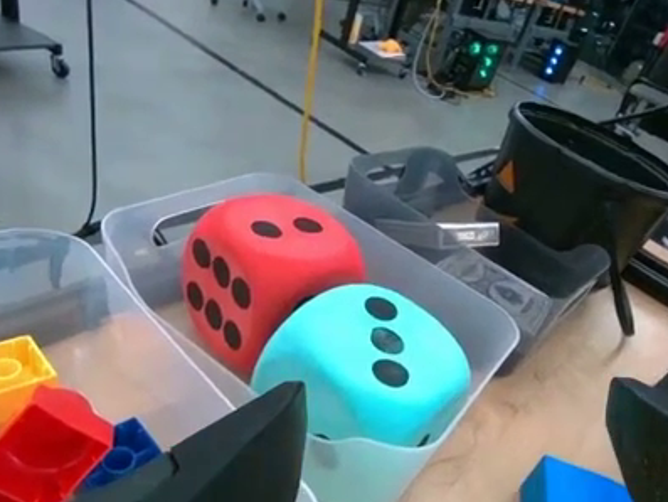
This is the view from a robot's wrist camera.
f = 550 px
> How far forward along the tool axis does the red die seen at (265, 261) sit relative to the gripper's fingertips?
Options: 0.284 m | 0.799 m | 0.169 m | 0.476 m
0.169 m
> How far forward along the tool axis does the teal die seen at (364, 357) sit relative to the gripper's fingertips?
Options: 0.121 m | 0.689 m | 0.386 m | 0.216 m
0.121 m
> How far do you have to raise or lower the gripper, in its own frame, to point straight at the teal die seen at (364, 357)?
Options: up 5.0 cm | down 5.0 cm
down 5.0 cm
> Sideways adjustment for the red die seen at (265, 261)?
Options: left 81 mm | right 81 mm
left 81 mm
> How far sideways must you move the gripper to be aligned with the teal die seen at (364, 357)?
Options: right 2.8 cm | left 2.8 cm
left 2.8 cm
